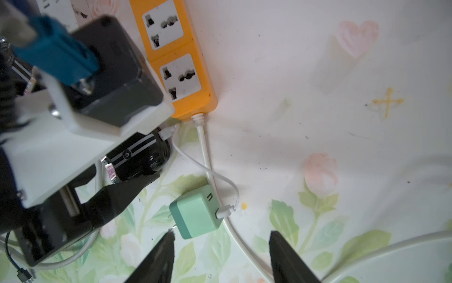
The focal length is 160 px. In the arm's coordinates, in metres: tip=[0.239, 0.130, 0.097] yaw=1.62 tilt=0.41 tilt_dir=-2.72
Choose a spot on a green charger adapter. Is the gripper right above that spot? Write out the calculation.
Green charger adapter: pixel (193, 209)
Going straight down, the gripper lands at: (235, 188)
Error right in the picture ≈ -0.040 m
Error up in the picture ≈ -0.014 m
Picture right, in the arm's axes = (cos(yaw), sin(yaw)) = (cos(1.62), sin(1.62)) = (-0.049, 0.999)
Picture up, in the arm's axes = (-sin(yaw), cos(yaw)) = (-0.999, -0.049)
Move = error right · picture right + error up · picture up = -0.040 · (-0.049, 0.999) + (-0.014) · (-0.999, -0.049) = (0.016, -0.039) m
Goal = tip + move = (0.239, 0.130) + (0.016, -0.039) = (0.255, 0.091) m
Length of the move = √(0.016² + (-0.039)²) = 0.042 m
Lined up (within 0.02 m)? 0.042 ≥ 0.02, so no
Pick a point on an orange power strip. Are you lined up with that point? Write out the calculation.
Orange power strip: pixel (162, 18)
Going straight down, the gripper lands at: (235, 188)
Error right in the picture ≈ -0.068 m
Error up in the picture ≈ 0.159 m
Picture right, in the arm's axes = (cos(yaw), sin(yaw)) = (cos(1.62), sin(1.62)) = (-0.049, 0.999)
Picture up, in the arm's axes = (-sin(yaw), cos(yaw)) = (-0.999, -0.049)
Move = error right · picture right + error up · picture up = -0.068 · (-0.049, 0.999) + 0.159 · (-0.999, -0.049) = (-0.156, -0.076) m
Goal = tip + move = (0.239, 0.130) + (-0.156, -0.076) = (0.083, 0.054) m
Length of the move = √((-0.156)² + (-0.076)²) = 0.174 m
Lined up (within 0.02 m)? 0.174 ≥ 0.02, so no
